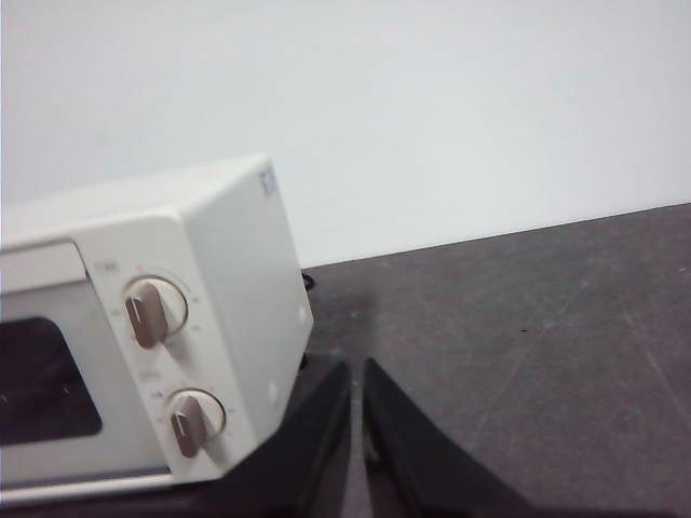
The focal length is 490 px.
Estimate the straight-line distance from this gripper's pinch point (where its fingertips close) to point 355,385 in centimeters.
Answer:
32.5

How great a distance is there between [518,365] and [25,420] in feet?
1.219

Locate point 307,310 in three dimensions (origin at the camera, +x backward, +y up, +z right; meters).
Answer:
(-0.493, -0.054, -0.048)

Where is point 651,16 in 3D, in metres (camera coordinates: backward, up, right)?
(-0.620, 0.308, 0.379)

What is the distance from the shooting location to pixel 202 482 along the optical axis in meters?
0.355

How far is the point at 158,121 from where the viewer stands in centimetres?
70.6

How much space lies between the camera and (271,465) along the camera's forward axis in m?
0.075

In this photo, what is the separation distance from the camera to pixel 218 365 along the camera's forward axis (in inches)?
11.47

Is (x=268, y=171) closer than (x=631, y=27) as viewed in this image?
Yes

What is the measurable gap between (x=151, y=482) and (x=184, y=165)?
1.664 feet

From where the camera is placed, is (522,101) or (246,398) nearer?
(246,398)

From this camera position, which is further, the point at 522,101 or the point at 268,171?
the point at 522,101

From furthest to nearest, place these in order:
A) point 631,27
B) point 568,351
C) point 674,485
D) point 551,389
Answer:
point 631,27, point 568,351, point 551,389, point 674,485

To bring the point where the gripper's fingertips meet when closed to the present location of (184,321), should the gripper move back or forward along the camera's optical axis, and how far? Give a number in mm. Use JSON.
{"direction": "forward", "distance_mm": 157}

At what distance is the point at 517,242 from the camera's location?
698mm

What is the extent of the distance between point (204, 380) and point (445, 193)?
510 mm

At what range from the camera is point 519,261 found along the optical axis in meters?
0.627

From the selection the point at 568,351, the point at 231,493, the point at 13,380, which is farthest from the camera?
the point at 568,351

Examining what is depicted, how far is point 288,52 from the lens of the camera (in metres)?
0.661

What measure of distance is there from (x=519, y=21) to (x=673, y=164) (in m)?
0.296

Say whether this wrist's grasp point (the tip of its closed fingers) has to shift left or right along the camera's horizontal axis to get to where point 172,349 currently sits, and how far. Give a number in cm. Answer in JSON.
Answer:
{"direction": "left", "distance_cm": 10.8}

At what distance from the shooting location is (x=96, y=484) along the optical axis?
0.334m

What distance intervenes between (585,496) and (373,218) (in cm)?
51.0

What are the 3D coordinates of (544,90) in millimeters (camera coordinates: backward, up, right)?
(-660, 226, 257)

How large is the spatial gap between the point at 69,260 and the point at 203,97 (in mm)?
478

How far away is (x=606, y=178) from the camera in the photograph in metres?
0.697

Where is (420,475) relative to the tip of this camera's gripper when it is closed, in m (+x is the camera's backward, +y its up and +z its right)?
(0.051, -0.002, 0.009)
